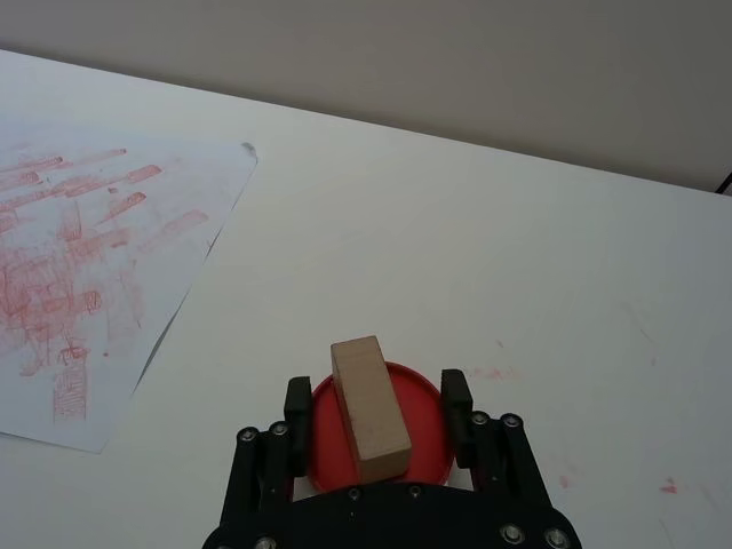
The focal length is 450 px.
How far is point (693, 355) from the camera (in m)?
0.223
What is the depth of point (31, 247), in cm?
24.4
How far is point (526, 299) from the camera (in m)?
0.241
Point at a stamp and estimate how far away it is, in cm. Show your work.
Pixel: (370, 407)
Opposite edges: (345, 415), (397, 401)
Span in pixels = sqrt((397 - 345)**2 + (415 - 401)**2) = 54 px
Actual span ~ 1.9 cm
Distance from the camera = focal length * actual span / span in pixels = 450 * 1.9 / 54 = 15.8 cm
